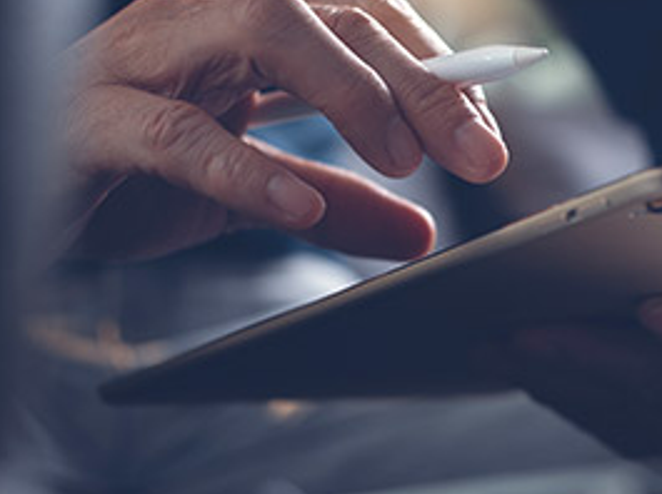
Q1. Give the depth of the tablet relative to the camera. Tell me briefly.
A1. The tablet sits about 48.3cm away.

Q2. Depth estimate for the white stylus, please. Tell me briefly.
A2. The white stylus sits about 47.1cm away.

Q3. Estimate the camera's range to the spot at (385,63). Tell me briefly.
A3. Close to 47.0cm.

Q4. Guess how far the spot at (358,41) is from the lens. Tell me briefly.
A4. Somewhere near 47.4cm.

Q5. Depth to the spot at (276,28), please. Tell me briefly.
A5. The depth is 45.8cm.

Q6. So how far is the tablet at (583,283) from the white stylus at (438,66)? Tell me briefly.
A6. Roughly 8.8cm.

Q7. At what distance from the camera does the spot at (231,23) appear? Tell me briefly.
A7. Close to 46.1cm.

